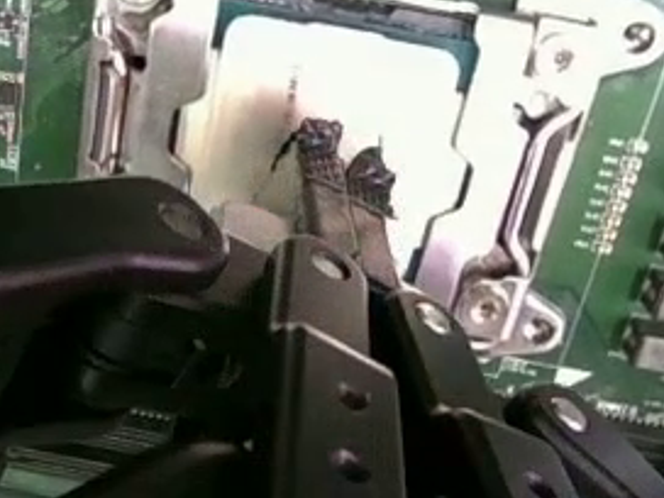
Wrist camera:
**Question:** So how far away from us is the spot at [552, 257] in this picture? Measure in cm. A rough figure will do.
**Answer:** 18 centimeters

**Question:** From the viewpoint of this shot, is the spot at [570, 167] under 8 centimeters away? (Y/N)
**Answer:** N

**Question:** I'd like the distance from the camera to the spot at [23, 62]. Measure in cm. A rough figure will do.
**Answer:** 17 centimeters

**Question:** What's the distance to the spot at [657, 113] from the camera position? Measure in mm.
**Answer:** 169 millimeters

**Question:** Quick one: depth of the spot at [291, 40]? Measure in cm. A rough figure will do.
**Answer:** 16 centimeters

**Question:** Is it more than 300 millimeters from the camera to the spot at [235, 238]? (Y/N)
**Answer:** N

